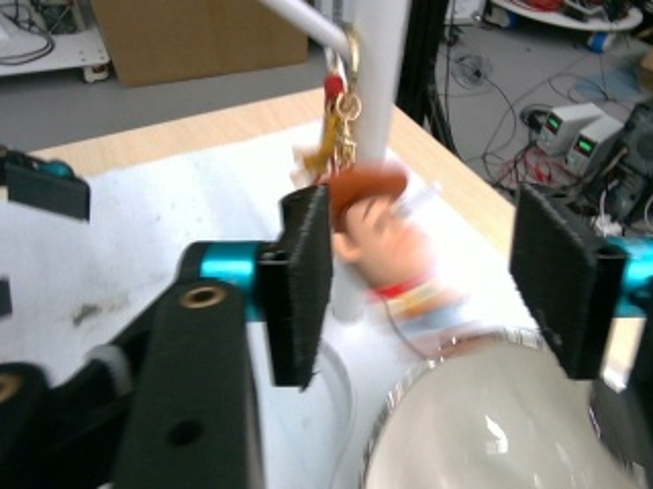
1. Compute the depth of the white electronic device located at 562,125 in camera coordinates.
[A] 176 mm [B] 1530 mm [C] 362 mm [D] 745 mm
[B]
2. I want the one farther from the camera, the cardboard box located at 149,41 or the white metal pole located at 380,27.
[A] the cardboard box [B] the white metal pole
[A]
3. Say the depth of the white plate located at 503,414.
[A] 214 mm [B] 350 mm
[A]
